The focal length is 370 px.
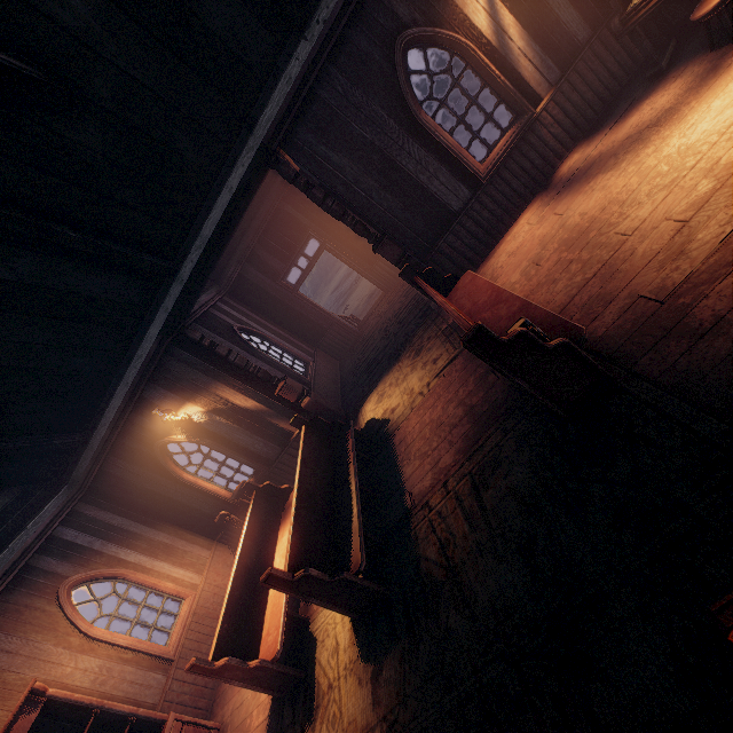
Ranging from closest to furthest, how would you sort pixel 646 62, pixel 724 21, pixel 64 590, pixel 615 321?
pixel 615 321 < pixel 724 21 < pixel 646 62 < pixel 64 590

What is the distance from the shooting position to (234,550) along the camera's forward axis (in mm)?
8680

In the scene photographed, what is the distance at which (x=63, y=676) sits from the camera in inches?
214

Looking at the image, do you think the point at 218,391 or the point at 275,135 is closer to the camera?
the point at 275,135

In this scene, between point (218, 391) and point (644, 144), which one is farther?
point (218, 391)

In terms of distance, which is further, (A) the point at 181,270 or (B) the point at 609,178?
(A) the point at 181,270

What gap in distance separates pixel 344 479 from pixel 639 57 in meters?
7.58

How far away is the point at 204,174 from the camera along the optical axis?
5.54 metres

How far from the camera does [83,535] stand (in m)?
7.04

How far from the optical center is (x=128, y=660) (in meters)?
6.02

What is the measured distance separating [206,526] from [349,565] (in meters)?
5.85

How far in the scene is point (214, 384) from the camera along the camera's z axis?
701cm

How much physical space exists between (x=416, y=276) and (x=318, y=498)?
3.46 m

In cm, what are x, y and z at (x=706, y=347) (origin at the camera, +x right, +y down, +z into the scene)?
(242, -13, 262)

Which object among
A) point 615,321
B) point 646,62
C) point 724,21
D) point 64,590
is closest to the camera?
point 615,321

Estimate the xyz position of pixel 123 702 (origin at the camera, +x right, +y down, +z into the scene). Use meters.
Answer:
(-3.71, 5.13, 5.59)

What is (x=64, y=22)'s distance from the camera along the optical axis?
371cm

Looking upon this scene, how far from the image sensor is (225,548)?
28.2ft

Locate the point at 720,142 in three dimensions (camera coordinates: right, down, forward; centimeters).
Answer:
(335, -212, 346)

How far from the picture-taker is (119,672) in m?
5.83

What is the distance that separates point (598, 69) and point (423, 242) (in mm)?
3471

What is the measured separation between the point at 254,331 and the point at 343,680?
7.24m

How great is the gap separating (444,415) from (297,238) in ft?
23.0
